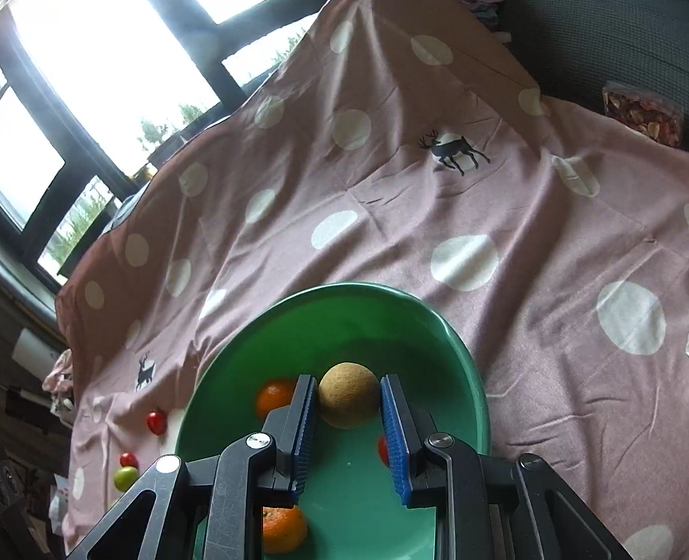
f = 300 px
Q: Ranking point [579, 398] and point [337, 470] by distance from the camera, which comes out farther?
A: point [337, 470]
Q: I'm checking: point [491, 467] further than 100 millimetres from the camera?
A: Nope
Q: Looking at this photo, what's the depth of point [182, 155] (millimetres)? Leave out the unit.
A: 524
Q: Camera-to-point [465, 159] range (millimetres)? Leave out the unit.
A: 350
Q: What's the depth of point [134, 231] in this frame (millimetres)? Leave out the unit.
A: 531
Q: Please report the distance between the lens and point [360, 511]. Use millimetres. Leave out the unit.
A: 155
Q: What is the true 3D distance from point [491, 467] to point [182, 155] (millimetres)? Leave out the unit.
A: 665
